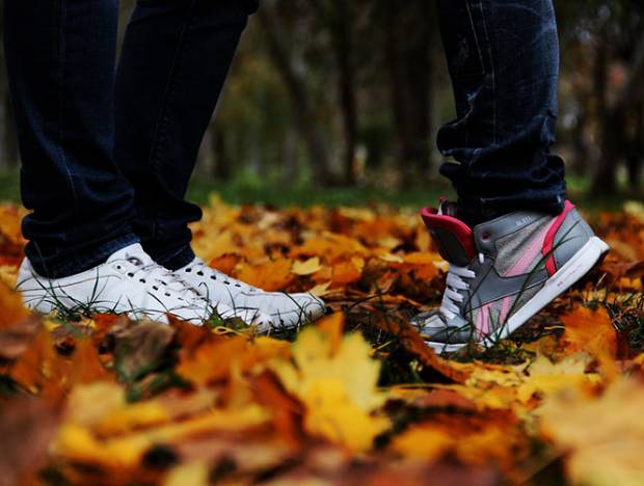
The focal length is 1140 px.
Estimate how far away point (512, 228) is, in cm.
130.9
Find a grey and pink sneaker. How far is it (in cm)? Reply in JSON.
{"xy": [503, 272], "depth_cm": 131.5}
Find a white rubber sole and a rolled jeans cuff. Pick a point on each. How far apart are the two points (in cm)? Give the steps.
White rubber sole: pixel (543, 295), depth ~ 130.7 cm
Rolled jeans cuff: pixel (76, 259), depth ~ 134.6 cm
Gap in the image plane ~ 54.6 cm
Depth gap = 134.6 - 130.7 = 3.9 cm
Distance = sqrt(gap in the image plane**2 + depth gap**2) = sqrt(54.6**2 + 3.9**2) = 54.7 cm
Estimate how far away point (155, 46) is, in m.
1.475
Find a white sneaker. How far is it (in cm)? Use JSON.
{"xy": [123, 292], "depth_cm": 133.2}
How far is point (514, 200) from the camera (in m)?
1.303
